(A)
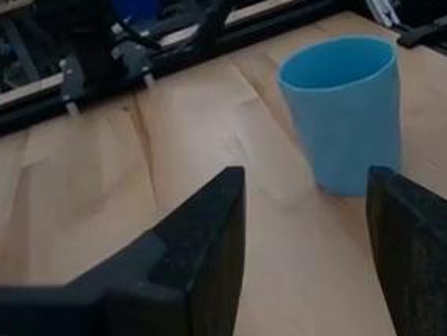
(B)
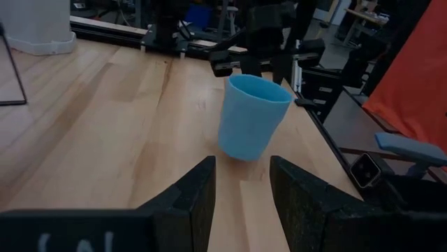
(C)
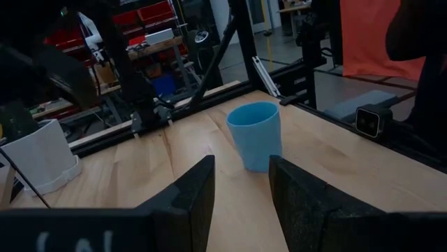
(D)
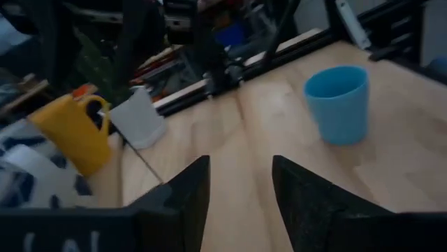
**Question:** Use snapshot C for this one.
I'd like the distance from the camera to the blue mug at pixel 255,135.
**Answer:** 34.6 cm

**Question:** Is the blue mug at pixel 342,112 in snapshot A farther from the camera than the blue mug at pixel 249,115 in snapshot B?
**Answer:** Yes

